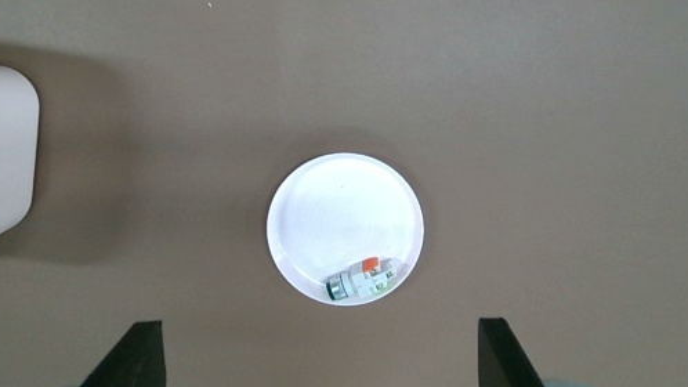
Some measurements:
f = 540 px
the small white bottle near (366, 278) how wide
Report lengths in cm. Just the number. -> 4.0
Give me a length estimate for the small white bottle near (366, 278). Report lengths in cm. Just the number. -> 9.0
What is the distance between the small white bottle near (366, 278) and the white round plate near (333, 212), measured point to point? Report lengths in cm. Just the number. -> 8.7
